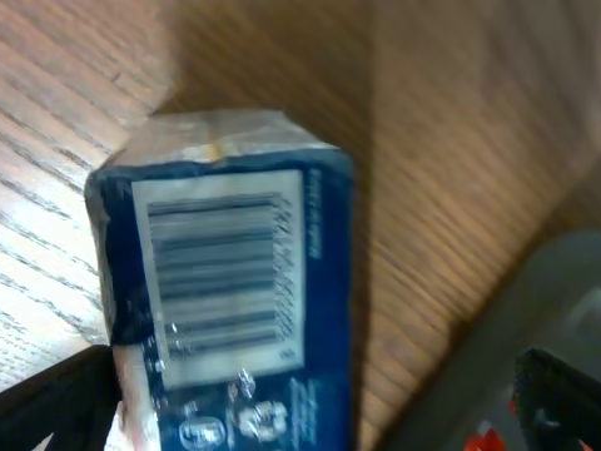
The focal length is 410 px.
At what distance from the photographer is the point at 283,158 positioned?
0.081 m

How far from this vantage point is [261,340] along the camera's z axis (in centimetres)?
9.1

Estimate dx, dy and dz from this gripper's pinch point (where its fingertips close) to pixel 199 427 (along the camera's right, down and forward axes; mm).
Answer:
(-26, 14, 1)

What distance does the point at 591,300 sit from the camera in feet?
0.488

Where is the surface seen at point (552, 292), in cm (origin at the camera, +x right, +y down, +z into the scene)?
(10.8, 2.9, 16.8)

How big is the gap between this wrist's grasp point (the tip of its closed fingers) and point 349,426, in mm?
29

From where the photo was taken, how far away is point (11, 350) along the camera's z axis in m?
0.159

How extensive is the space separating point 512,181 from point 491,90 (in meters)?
0.042

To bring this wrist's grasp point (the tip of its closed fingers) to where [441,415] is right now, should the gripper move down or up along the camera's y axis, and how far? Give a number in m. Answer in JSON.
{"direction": "down", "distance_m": 0.055}

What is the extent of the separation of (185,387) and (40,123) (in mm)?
102

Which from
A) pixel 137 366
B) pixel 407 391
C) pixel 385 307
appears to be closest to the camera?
pixel 137 366

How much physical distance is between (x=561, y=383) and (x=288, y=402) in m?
0.059

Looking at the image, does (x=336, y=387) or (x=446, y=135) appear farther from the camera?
(x=446, y=135)

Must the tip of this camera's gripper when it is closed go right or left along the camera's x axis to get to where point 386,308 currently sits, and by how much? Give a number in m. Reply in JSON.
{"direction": "right", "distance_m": 0.037}

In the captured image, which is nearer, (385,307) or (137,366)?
(137,366)

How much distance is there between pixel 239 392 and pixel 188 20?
11.4 cm

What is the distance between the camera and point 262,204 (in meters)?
0.081

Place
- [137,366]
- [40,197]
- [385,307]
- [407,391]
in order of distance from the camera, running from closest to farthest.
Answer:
[137,366] < [40,197] < [385,307] < [407,391]

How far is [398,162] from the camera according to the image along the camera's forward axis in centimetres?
16.3

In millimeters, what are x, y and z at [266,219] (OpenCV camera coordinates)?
(-7, -1, 82)

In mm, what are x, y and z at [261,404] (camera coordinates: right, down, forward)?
(-9, 43, 97)

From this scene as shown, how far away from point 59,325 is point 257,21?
0.441 feet

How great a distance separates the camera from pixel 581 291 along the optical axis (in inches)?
6.12

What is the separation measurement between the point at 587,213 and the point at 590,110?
0.049 metres

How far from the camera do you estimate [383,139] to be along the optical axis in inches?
6.25

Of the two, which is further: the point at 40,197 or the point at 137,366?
the point at 40,197

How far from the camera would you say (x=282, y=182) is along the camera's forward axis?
8.1 centimetres
